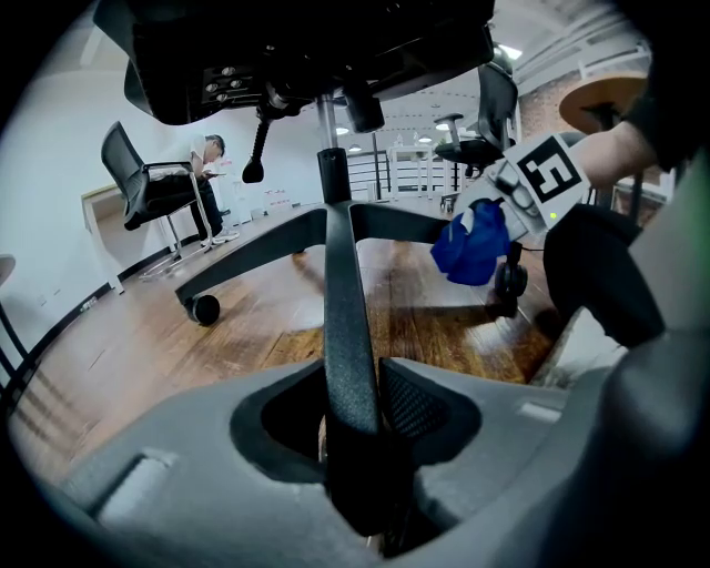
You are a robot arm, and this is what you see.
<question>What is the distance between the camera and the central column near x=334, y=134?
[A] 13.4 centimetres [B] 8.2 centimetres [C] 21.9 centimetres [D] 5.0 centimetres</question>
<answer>[C] 21.9 centimetres</answer>
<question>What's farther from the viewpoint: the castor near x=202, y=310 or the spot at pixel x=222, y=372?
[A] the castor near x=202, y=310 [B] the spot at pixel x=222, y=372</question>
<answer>[A] the castor near x=202, y=310</answer>
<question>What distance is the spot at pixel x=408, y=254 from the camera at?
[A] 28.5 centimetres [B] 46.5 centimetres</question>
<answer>[B] 46.5 centimetres</answer>
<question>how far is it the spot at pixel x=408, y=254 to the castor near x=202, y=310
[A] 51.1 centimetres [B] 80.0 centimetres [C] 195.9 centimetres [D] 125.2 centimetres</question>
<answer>[A] 51.1 centimetres</answer>
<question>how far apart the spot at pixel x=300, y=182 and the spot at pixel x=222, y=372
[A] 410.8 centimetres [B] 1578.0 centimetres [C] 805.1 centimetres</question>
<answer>[A] 410.8 centimetres</answer>
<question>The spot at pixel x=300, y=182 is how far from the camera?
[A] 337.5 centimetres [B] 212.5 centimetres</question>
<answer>[A] 337.5 centimetres</answer>
